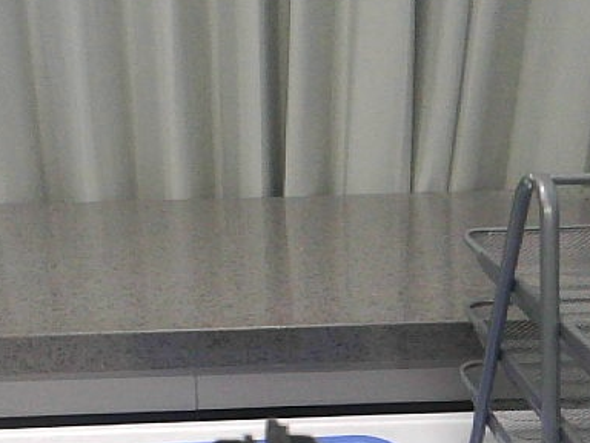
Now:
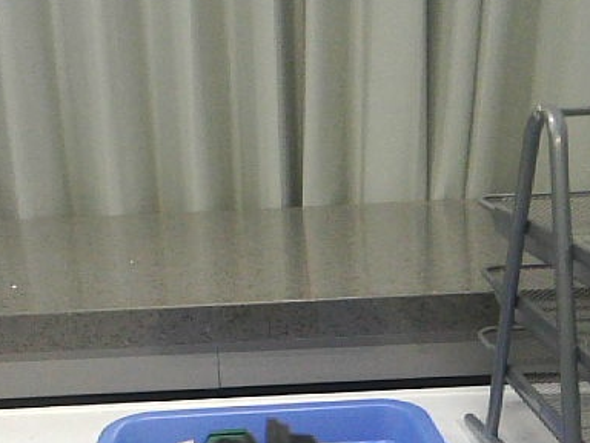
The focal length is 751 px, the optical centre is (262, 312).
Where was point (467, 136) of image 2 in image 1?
[454, 128]
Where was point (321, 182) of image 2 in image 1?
[304, 172]
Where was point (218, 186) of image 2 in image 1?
[199, 175]
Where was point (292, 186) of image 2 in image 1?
[274, 176]
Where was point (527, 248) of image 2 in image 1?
[513, 302]
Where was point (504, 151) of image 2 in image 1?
[491, 144]
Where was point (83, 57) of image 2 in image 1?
[59, 38]
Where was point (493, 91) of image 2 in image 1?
[482, 83]
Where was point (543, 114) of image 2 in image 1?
[534, 183]
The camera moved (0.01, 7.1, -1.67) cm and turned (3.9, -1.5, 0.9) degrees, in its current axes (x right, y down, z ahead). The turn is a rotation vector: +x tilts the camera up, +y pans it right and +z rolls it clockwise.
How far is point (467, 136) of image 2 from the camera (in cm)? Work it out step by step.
Same point in image 1: (454, 128)
Lens distortion: small
Without the rotation = (454, 128) rotated by (-3.9, 1.5, -0.9) degrees = (470, 177)
Shift in y = 177 - 136 = 41 px
Pixels from centre = 177 - 312 = -135 px
Depth = (focal length × move down - pixels from centre × move ahead) / shift = (751 × 7.1 - (-135) × (-1.67)) / 41 = (5332.1 - 225.45) / 41 = 5106.65 / 41 = 124.6 cm
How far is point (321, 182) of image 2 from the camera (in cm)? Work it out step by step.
Same point in image 1: (304, 172)
Lens distortion: small
Without the rotation = (304, 172) rotated by (-3.9, 1.5, -0.9) degrees = (321, 223)
Shift in y = 223 - 182 = 41 px
Pixels from centre = 223 - 312 = -89 px
Depth = (focal length × move down - pixels from centre × move ahead) / shift = (751 × 7.1 - (-89) × (-1.67)) / 41 = (5332.1 - 148.63) / 41 = 5183.47 / 41 = 126.4 cm
